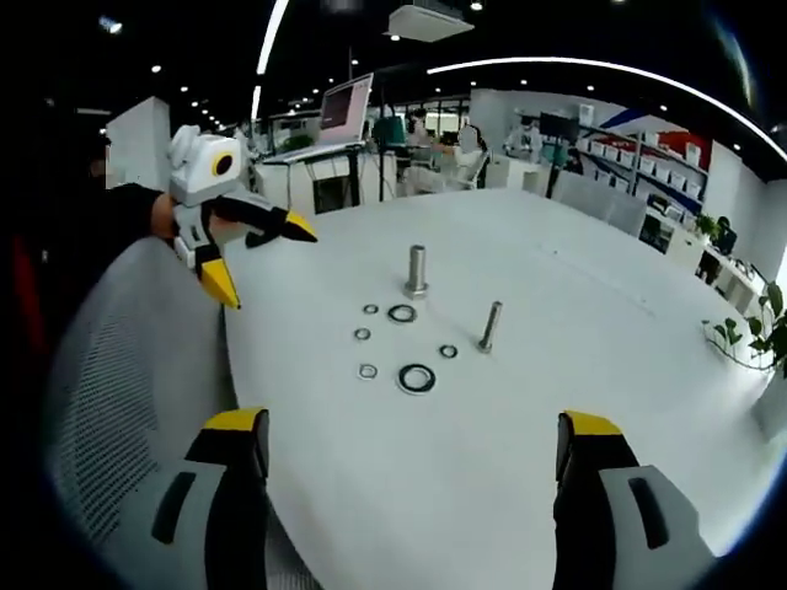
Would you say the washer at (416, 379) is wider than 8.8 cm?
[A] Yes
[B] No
B
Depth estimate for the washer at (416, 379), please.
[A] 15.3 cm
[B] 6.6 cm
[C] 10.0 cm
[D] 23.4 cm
D
